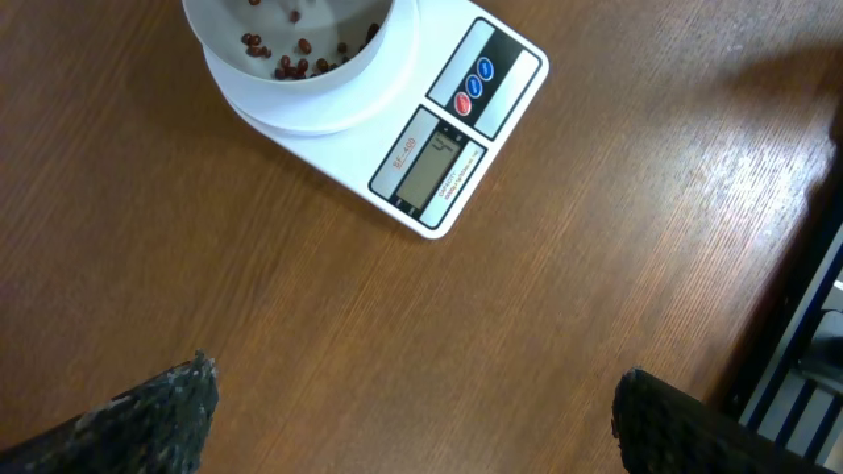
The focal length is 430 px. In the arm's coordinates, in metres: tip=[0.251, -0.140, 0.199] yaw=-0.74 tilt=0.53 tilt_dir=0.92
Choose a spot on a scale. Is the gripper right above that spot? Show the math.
Scale: pixel (402, 132)
Where the gripper would land: (436, 306)
Error right in the image ≈ -0.022 m
Error up in the image ≈ 0.118 m
Image right, in the arm's axes = (cos(yaw), sin(yaw)) = (cos(-0.74), sin(-0.74)) = (0.738, -0.674)
Image up, in the arm's axes = (-sin(yaw), cos(yaw)) = (0.674, 0.738)
Move = error right × image right + error up × image up = -0.022 × (0.738, -0.674) + 0.118 × (0.674, 0.738) = (0.063, 0.102) m
Target = tip + move = (0.251, -0.140) + (0.063, 0.102) = (0.314, -0.038) m
Distance to move = √(0.063² + 0.102²) = 0.120 m
Lined up (within 0.02 m)? 0.120 ≥ 0.02, so no
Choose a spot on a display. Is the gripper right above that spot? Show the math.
Display: pixel (437, 157)
Where the gripper would land: (436, 306)
Error right in the image ≈ 0.002 m
Error up in the image ≈ 0.102 m
Image right, in the arm's axes = (cos(yaw), sin(yaw)) = (cos(-0.74), sin(-0.74)) = (0.738, -0.674)
Image up, in the arm's axes = (-sin(yaw), cos(yaw)) = (0.674, 0.738)
Move = error right × image right + error up × image up = 0.002 × (0.738, -0.674) + 0.102 × (0.674, 0.738) = (0.070, 0.074) m
Target = tip + move = (0.251, -0.140) + (0.070, 0.074) = (0.321, -0.066) m
Distance to move = √(0.070² + 0.074²) = 0.102 m
Lined up (within 0.02 m)? 0.102 ≥ 0.02, so no
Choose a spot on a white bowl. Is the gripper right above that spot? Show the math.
White bowl: pixel (335, 21)
Where the gripper would land: (436, 306)
Error right in the image ≈ -0.065 m
Error up in the image ≈ 0.183 m
Image right, in the arm's axes = (cos(yaw), sin(yaw)) = (cos(-0.74), sin(-0.74)) = (0.738, -0.674)
Image up, in the arm's axes = (-sin(yaw), cos(yaw)) = (0.674, 0.738)
Move = error right × image right + error up × image up = -0.065 × (0.738, -0.674) + 0.183 × (0.674, 0.738) = (0.075, 0.179) m
Target = tip + move = (0.251, -0.140) + (0.075, 0.179) = (0.326, 0.039) m
Distance to move = √(0.075² + 0.179²) = 0.194 m
Lined up (within 0.02 m)? 0.194 ≥ 0.02, so no
